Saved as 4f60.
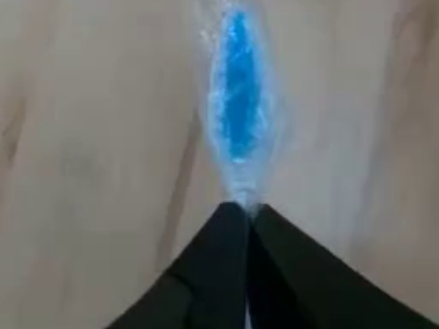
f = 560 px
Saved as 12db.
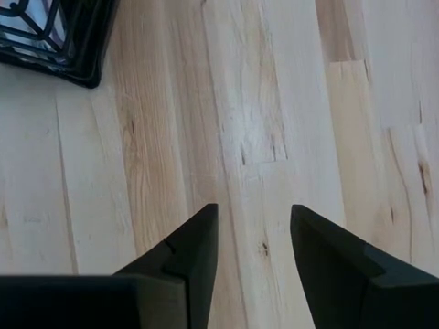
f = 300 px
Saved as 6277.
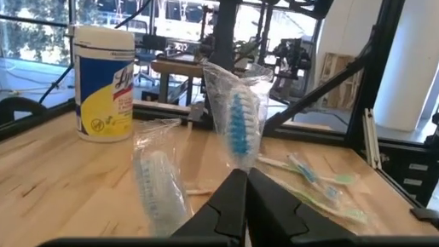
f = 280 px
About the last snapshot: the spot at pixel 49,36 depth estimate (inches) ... 181.5
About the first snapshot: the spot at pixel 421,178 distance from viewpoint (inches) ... 5.6
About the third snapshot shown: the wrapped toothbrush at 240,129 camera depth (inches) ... 4.2
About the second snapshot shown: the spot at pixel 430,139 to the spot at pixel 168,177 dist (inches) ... 9.2
